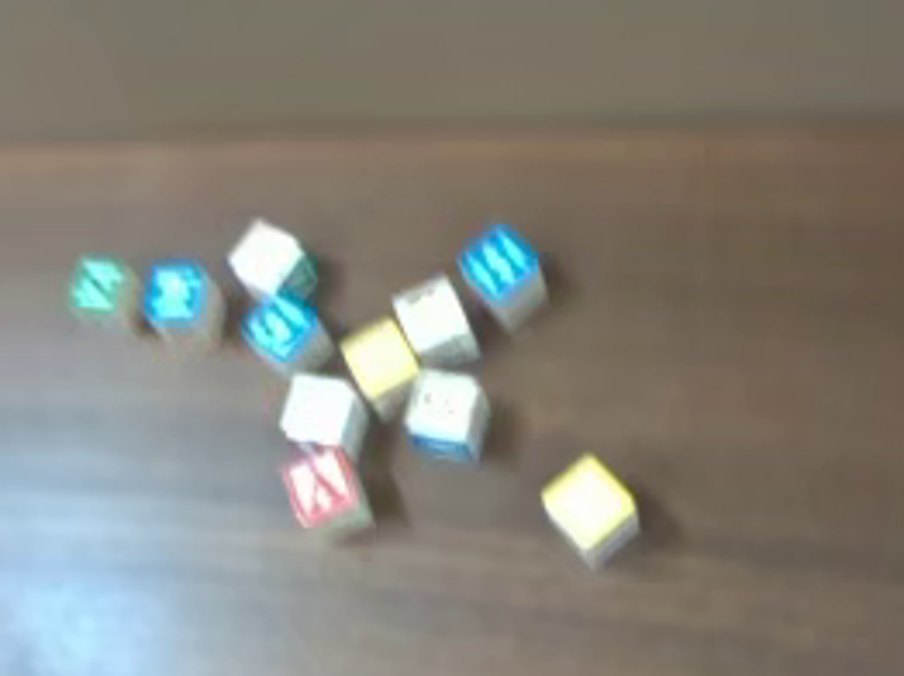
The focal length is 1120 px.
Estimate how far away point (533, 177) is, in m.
0.62
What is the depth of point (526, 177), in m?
0.62
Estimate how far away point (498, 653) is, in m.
0.50
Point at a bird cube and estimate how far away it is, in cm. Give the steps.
Position in the image: (584, 498)
Endpoints: (563, 476), (622, 544)
Size in the image = sqrt((622 - 563)^2 + (544 - 476)^2) = 90 px
Real size: about 3.9 cm
Depth = focal length * real size / size in the image = 1120 * 3.9 / 90 = 48.5 cm
